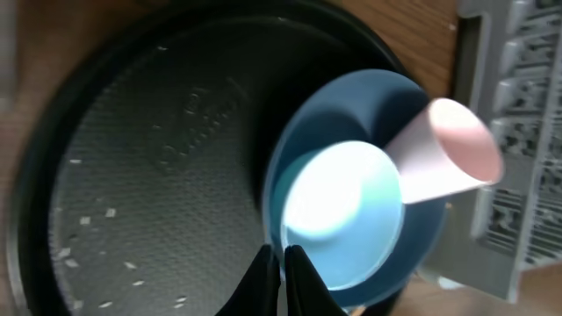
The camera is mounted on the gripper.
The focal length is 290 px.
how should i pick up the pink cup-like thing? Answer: gently, by its sides
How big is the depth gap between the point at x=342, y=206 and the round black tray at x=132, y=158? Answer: 72 millimetres
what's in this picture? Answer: a round black tray with a blue bowl-like dish at its edge, a round white thing and a pink cup-like object by the dish, a grey rack-like thing at the right, and dark gripper tips at the bottom.
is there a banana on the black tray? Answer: no, there isn't one
